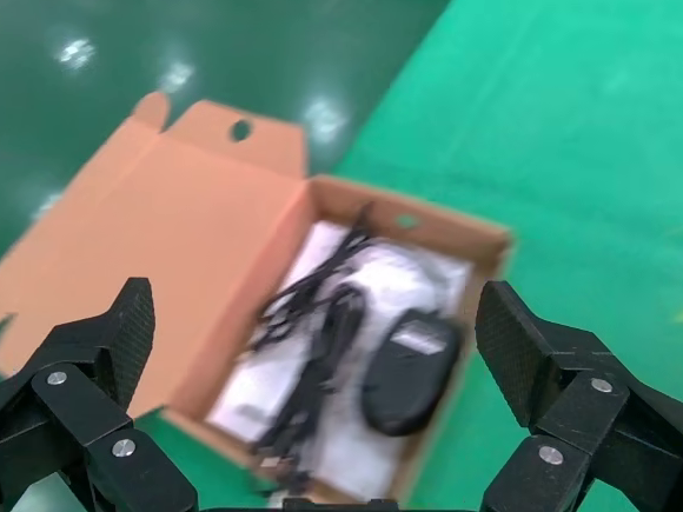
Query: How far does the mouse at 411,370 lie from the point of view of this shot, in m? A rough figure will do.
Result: 0.35m.
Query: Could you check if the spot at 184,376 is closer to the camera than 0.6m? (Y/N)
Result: Y.
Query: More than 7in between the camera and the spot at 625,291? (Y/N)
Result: Y.
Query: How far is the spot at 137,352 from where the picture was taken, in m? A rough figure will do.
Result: 0.13m.
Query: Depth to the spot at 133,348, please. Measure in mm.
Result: 131mm.
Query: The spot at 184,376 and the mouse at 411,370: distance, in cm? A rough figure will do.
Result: 16cm.
